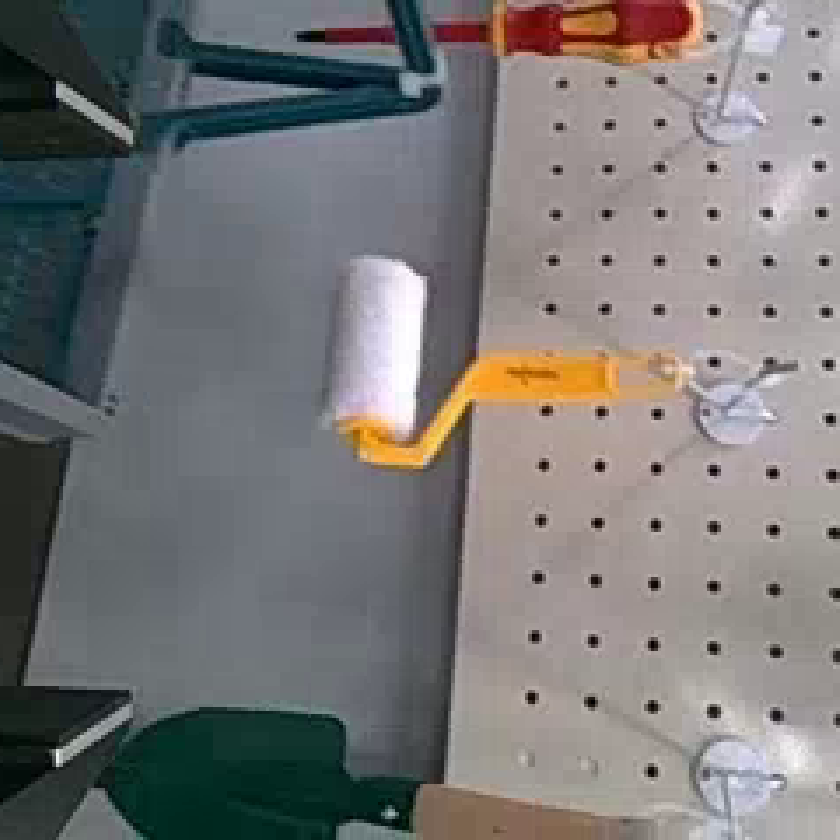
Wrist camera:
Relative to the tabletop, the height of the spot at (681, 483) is 1.2 in.
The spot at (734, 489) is 1.2 in above the tabletop.
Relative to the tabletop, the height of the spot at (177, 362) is 0.0 in.
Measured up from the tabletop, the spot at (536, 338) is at 1.2 in.
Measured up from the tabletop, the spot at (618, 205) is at 1.2 in.
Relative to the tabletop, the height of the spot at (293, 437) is 0.0 in.
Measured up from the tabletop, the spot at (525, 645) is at 1.2 in.
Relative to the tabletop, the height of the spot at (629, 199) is 1.2 in.
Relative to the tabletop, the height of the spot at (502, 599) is 1.2 in.
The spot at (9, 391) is 8.9 in above the tabletop.
